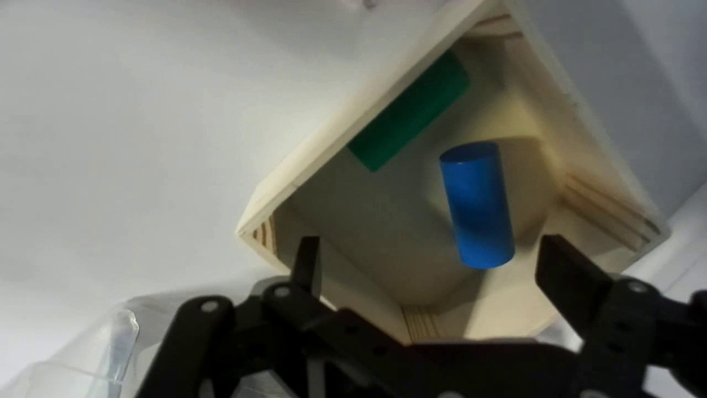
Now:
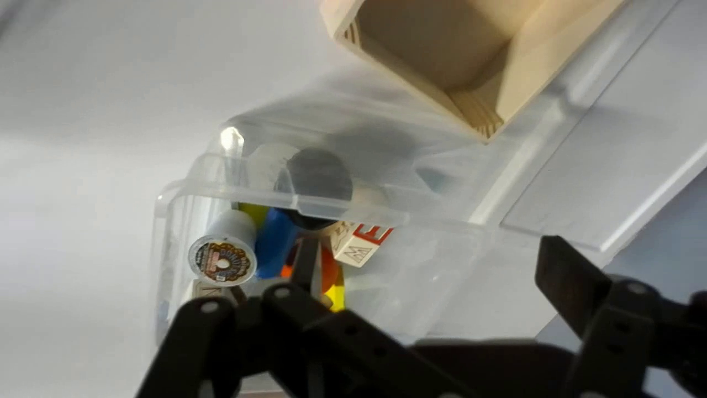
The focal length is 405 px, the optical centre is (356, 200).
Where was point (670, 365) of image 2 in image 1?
on the gripper
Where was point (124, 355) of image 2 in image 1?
out of view
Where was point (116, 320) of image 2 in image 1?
out of view
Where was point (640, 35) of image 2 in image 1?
hidden
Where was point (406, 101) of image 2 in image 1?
hidden
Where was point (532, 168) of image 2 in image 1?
out of view
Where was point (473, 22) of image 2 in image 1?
[441, 239]
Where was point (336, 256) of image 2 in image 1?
out of view
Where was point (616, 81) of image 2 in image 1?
hidden
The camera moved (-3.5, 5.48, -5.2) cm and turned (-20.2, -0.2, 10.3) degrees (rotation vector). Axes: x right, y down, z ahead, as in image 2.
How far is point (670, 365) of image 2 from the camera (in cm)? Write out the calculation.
Same point in image 1: it moves with the camera, so can't triangulate
Estimated depth ≈ 11.5 cm
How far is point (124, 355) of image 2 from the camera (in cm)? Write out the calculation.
Same point in image 1: out of view, so can't triangulate
Estimated depth ≈ 45.9 cm
